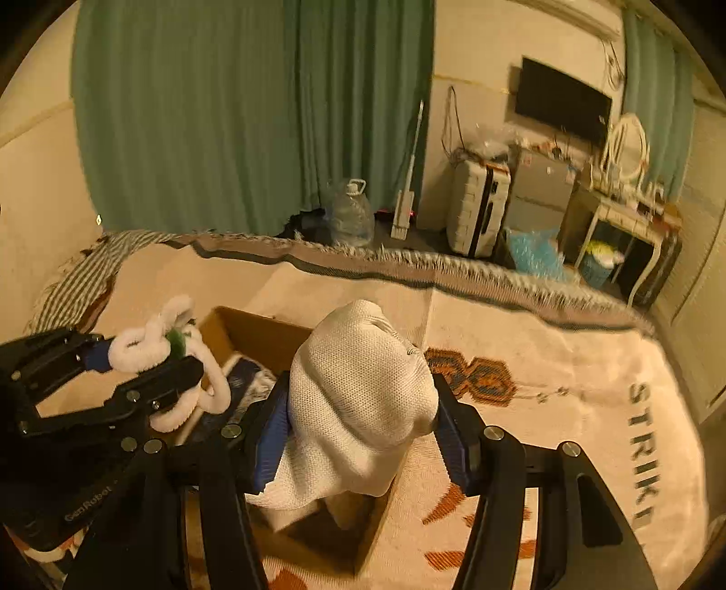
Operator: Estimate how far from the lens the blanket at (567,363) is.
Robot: 32.5 cm
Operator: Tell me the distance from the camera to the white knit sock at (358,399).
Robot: 9.5 cm
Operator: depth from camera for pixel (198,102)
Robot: 80.1 cm
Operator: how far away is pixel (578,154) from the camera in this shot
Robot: 128.9 cm
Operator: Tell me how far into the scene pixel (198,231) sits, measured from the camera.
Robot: 108.7 cm
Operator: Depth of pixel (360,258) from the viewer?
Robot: 47.7 cm
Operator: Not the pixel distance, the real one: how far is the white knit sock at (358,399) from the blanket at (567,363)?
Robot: 38.5 cm
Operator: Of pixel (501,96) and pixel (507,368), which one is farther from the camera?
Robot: pixel (501,96)
